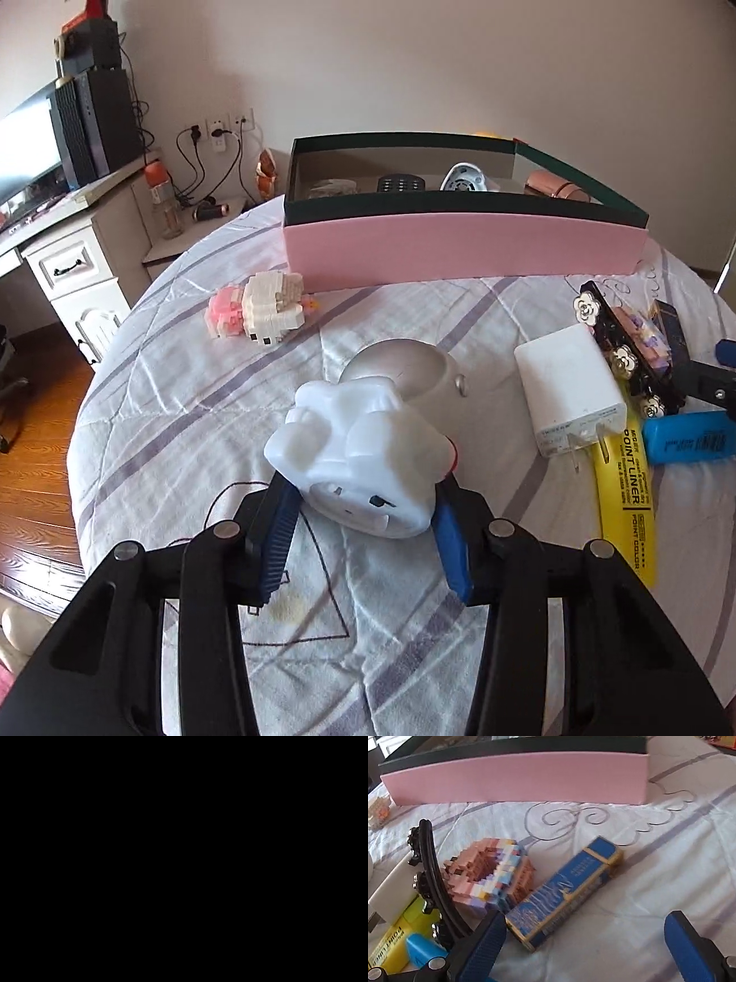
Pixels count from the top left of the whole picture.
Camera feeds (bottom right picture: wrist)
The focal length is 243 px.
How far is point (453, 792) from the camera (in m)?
0.20
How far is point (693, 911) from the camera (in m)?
0.12
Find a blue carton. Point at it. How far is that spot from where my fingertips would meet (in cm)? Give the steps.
Where the fingertips would meet: pixel (585, 917), depth ≈ 12.9 cm
Blue carton: pixel (565, 892), depth ≈ 12.6 cm
Ahead = object depth - fingertip depth = 12.6 - 12.9 = -0.3 cm
Right of the fingertips ≈ -1.1 cm
Down from the fingertips ≈ -1.5 cm
Distance = √(ahead² + right² + down²) = √((-0.3)² + (-1.1)² + (-1.5)²) = 1.9 cm
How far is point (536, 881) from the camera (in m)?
0.15
